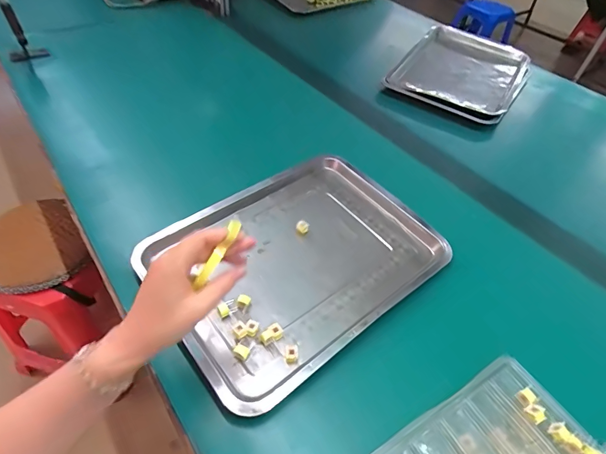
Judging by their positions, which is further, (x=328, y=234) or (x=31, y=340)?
(x=31, y=340)

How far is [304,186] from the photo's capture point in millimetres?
645

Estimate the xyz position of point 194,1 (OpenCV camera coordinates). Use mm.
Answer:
(-342, -711, 1173)

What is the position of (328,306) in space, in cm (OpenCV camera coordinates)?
(3.4, 10.7, 49.5)

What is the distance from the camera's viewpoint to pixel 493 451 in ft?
1.22

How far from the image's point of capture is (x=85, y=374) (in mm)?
310

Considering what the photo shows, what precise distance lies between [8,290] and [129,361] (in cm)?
65.2

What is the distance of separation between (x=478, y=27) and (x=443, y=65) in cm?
147.3

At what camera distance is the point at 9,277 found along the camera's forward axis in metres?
0.96

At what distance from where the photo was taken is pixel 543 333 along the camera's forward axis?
0.86m

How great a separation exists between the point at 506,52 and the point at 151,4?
3.202ft

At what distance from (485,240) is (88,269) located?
0.94 metres

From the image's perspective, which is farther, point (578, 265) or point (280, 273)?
point (578, 265)

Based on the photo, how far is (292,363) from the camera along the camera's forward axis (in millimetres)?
437

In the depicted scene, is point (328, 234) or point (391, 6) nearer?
point (328, 234)

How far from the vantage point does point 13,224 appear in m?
0.92

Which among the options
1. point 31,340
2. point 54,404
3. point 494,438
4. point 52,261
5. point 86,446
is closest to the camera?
point 54,404

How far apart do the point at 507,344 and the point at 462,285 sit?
0.17m

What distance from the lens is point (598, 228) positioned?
31.26 inches

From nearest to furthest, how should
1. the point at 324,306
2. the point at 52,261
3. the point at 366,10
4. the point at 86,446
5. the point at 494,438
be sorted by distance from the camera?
1. the point at 494,438
2. the point at 324,306
3. the point at 86,446
4. the point at 52,261
5. the point at 366,10

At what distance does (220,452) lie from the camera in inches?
15.33

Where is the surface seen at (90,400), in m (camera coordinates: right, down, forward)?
(-0.199, 0.163, 0.348)

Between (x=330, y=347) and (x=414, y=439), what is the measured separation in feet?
0.41
